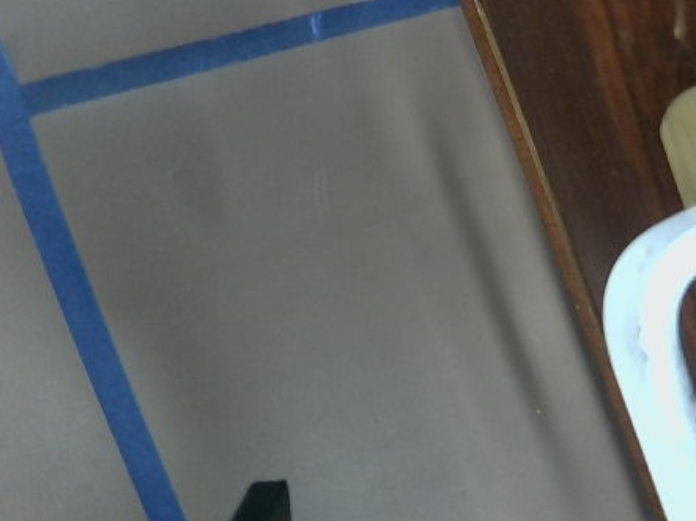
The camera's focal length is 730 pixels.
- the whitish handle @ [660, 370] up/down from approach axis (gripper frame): Up 35 mm.
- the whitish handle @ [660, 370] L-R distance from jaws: Right 26 mm.
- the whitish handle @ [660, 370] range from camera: 133 mm.
